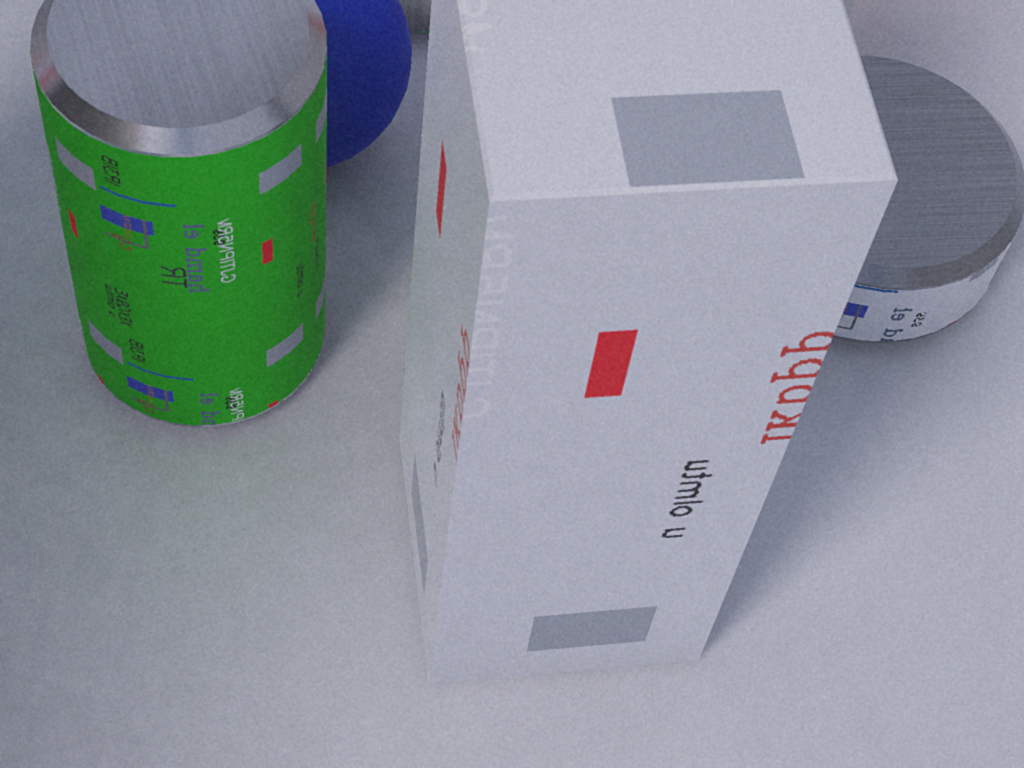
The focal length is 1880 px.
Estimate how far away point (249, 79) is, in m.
0.413
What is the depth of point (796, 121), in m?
0.320
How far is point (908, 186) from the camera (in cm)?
52.7
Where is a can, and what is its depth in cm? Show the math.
Position in the image: (190, 195)
Edges: (60, 213), (325, 213)
Apparent size = 325 - 60 = 265 px
Actual size ≈ 6.3 cm
Distance = focal length × actual size / apparent size = 1880 × 6.3 / 265 = 44.7 cm
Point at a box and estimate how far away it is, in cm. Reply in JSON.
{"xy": [619, 311], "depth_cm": 33.9}
